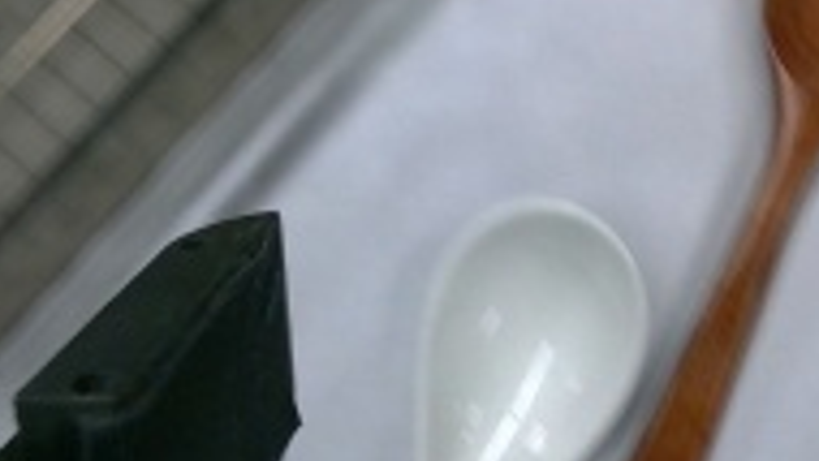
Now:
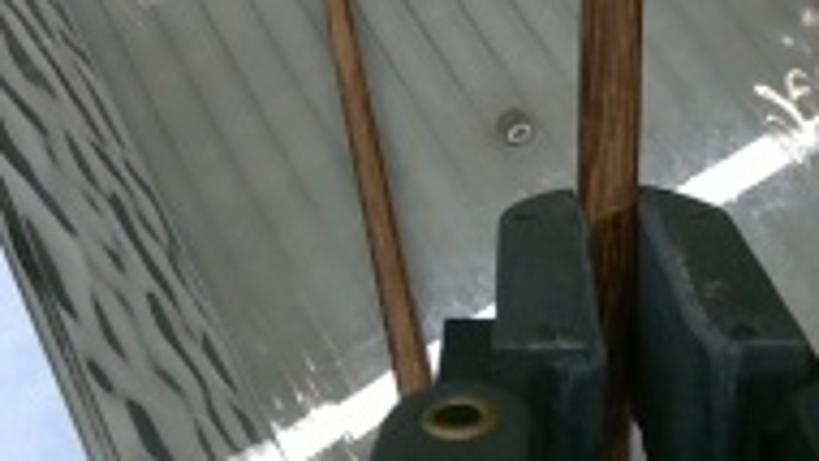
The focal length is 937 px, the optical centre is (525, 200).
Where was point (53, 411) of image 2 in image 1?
out of view
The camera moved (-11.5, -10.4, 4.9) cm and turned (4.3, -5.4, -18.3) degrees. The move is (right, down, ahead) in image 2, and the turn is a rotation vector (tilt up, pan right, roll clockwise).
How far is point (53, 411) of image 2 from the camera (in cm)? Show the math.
Same point in image 1: out of view, so can't triangulate
Depth by eye: about 19.2 cm
